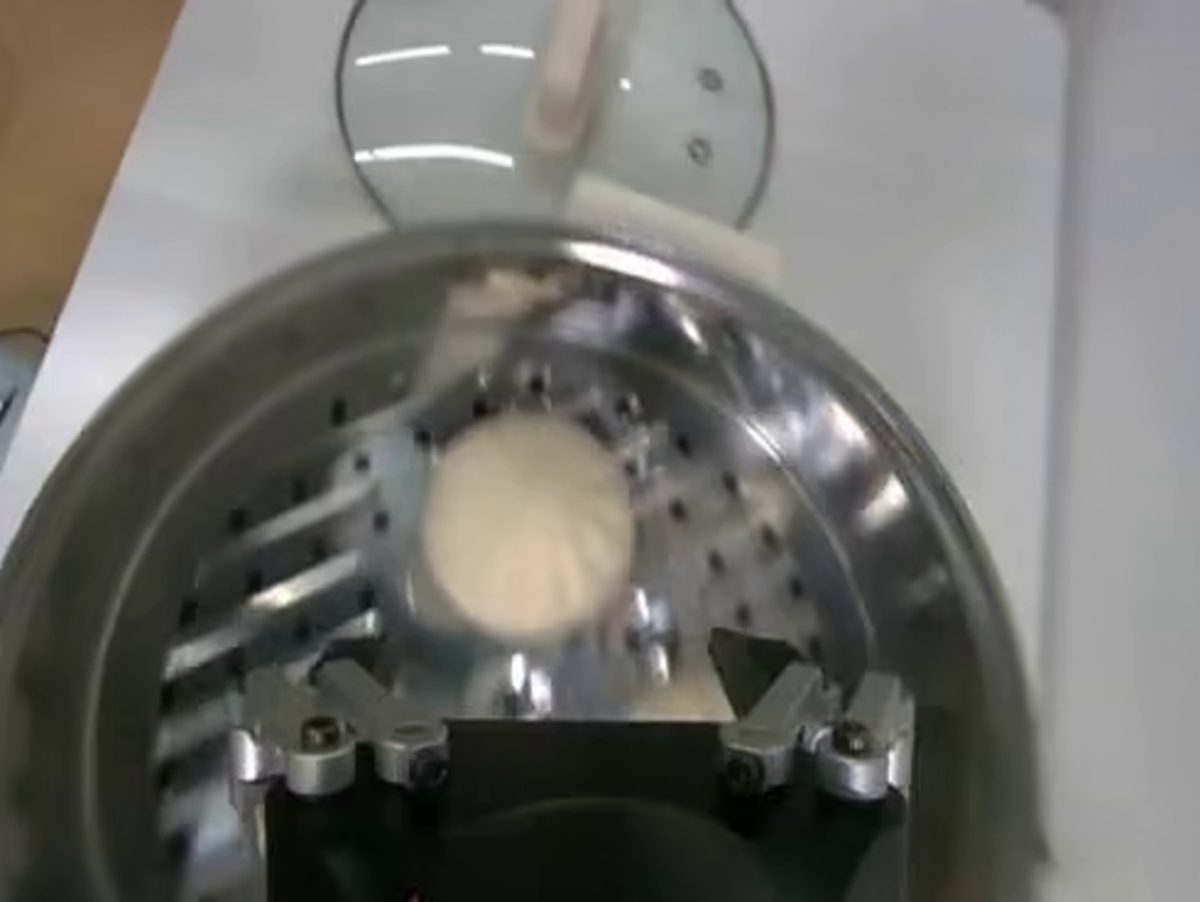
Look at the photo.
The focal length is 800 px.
- distance camera the baozi
A rough figure will do.
- Roughly 10 in
- Can the hand, opened 1.6 in, get around the baozi? True or false?
- False
